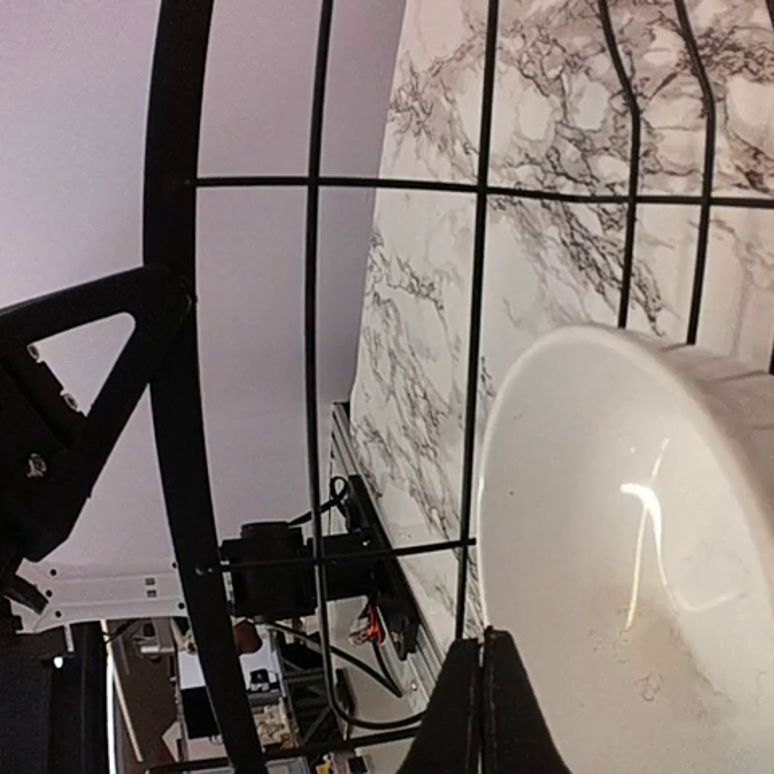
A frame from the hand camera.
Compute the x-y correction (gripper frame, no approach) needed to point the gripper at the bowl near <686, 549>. Right: 2.5 in, down: 1.0 in
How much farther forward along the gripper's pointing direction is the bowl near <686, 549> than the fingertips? 2.1 in
